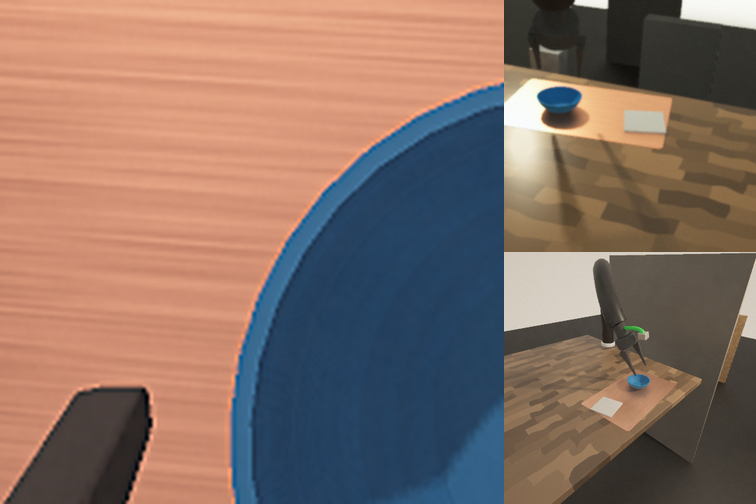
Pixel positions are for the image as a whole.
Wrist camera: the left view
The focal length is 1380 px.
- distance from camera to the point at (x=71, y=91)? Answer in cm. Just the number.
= 24.0
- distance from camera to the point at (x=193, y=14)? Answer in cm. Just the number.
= 23.5
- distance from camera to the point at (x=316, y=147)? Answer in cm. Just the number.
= 22.7
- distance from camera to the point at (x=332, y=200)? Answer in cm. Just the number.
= 19.4
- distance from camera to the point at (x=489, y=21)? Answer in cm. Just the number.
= 22.0
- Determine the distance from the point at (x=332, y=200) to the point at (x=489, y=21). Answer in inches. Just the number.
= 1.9
